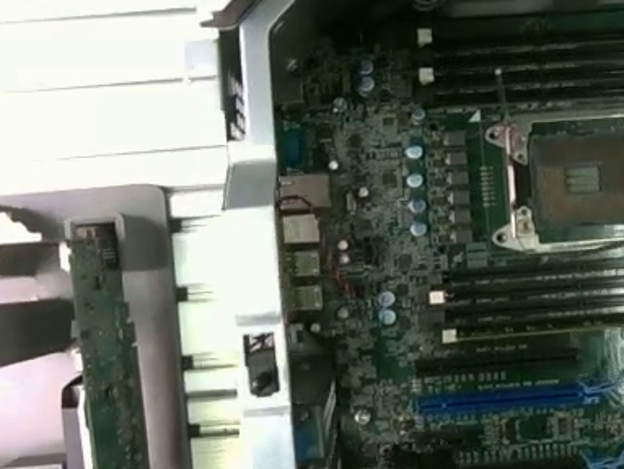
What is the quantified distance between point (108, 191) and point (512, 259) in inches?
9.03

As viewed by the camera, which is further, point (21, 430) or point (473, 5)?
point (21, 430)

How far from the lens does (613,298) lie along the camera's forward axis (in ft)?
1.093

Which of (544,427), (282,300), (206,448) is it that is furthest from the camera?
(206,448)

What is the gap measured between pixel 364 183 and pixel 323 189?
0.035 metres

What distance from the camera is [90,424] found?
29.5 cm

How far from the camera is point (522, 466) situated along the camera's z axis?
1.097ft

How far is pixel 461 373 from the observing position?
0.337 m

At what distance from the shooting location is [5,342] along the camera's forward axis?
316mm

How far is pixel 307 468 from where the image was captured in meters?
0.234

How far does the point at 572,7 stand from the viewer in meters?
0.343

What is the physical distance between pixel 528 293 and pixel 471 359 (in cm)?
4.7

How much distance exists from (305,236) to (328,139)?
0.200 feet

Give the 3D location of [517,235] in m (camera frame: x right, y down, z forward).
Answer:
(0.111, 0.000, 0.339)

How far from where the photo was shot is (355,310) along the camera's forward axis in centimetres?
34.8

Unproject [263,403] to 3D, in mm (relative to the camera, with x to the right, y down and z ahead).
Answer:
(-15, 53, 202)

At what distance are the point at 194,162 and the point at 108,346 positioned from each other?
11.7 centimetres

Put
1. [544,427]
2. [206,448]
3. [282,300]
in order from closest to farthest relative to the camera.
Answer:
[282,300], [544,427], [206,448]

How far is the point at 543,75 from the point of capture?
0.343 m

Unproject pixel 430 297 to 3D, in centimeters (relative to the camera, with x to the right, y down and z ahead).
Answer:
(6.2, 3.2, 32.7)

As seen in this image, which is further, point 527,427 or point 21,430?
point 21,430

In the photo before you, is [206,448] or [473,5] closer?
[473,5]

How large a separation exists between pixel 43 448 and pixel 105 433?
93 mm
